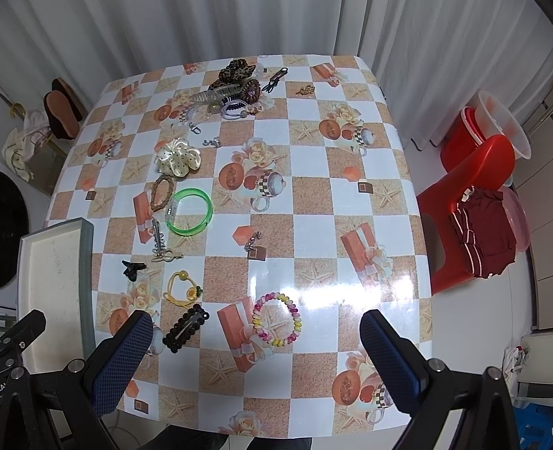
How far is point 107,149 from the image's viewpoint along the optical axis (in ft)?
1.400

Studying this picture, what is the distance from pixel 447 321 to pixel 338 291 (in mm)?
929

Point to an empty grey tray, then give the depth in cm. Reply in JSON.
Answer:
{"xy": [87, 274], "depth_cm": 31.6}

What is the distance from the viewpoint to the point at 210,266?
0.341m

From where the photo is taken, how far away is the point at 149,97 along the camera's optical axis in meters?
0.486

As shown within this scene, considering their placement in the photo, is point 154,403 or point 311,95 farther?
point 311,95

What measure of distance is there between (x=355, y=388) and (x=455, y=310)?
3.100 ft

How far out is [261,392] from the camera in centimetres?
27.6

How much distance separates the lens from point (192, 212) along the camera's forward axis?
0.373m

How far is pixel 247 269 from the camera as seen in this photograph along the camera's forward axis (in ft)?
1.117

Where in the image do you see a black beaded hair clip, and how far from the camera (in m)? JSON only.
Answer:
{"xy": [186, 328], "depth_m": 0.303}

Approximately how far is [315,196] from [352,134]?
16.0 centimetres

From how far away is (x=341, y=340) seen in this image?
0.998 feet

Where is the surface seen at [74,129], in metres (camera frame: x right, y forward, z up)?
(-0.790, 0.682, 0.407)

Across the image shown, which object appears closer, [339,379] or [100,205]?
[339,379]

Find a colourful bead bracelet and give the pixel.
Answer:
(277, 319)

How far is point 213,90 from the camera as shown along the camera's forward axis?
0.434 metres

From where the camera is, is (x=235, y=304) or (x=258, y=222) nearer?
(x=235, y=304)

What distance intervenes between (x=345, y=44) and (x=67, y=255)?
3.149 feet

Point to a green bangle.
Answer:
[189,212]

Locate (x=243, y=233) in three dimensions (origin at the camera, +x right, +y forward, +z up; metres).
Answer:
(-0.048, 0.360, -0.013)
